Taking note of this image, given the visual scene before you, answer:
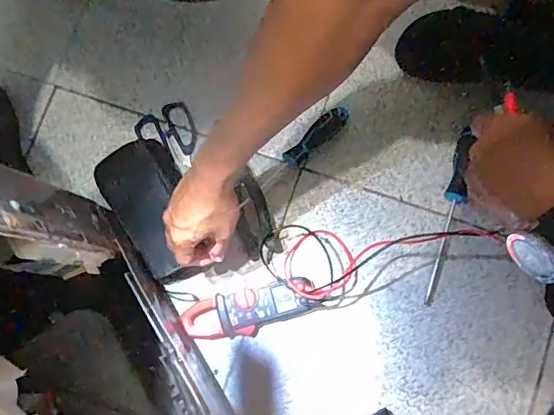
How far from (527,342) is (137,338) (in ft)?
1.765

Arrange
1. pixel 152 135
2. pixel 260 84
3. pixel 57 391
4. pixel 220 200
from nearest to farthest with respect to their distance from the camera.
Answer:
pixel 260 84 → pixel 220 200 → pixel 57 391 → pixel 152 135

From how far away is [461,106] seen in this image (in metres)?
0.701

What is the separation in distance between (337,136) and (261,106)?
274mm

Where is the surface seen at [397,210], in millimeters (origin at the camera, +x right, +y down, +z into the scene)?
(170, 4, 695)

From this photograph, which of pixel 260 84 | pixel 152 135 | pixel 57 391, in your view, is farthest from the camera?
pixel 152 135

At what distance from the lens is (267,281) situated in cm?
67.9

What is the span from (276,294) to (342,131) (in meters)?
0.245

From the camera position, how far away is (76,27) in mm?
764

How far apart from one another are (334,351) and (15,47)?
2.333 ft

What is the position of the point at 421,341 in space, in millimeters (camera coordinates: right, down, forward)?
(195, 180, 666)

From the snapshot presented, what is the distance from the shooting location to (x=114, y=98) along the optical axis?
743 mm

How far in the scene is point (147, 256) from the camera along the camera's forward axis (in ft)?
2.126

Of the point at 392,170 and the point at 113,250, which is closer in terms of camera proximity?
the point at 113,250

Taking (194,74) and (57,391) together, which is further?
(194,74)

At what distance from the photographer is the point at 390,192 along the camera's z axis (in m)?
0.701

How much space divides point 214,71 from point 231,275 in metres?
0.305

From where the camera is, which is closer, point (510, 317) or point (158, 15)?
point (510, 317)

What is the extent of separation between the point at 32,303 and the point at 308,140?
1.394 ft

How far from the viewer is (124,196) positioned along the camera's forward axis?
67.1 cm

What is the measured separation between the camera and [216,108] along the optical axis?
28.86 inches

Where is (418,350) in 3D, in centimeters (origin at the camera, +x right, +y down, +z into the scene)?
(19.1, 19.3, 66.5)

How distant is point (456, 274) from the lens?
68.0 cm
